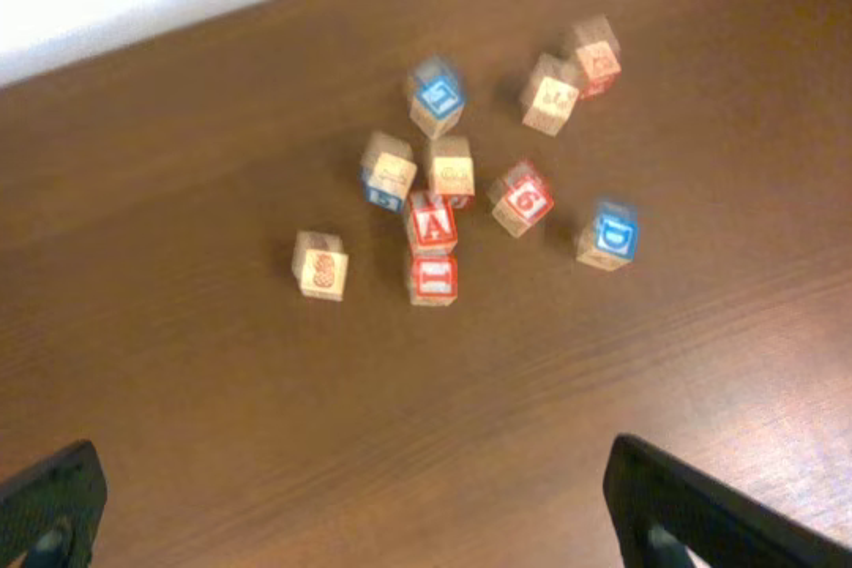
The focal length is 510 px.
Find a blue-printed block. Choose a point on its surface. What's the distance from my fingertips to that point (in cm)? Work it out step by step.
Where the fingertips would meet: pixel (353, 466), depth ≈ 9.5 cm
Blue-printed block: pixel (617, 231), depth ≈ 38.5 cm
Forward = object depth − fingertip depth = 38.5 − 9.5 = 29.0 cm
Right of the fingertips ≈ 19.6 cm
Down from the fingertips ≈ -7.4 cm
Straight-line distance = √(forward² + right² + down²) = √(29.0² + 19.6² + (-7.4)²) = 35.8 cm
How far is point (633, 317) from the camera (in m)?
0.40
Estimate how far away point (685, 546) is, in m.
0.07
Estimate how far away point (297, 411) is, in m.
0.38
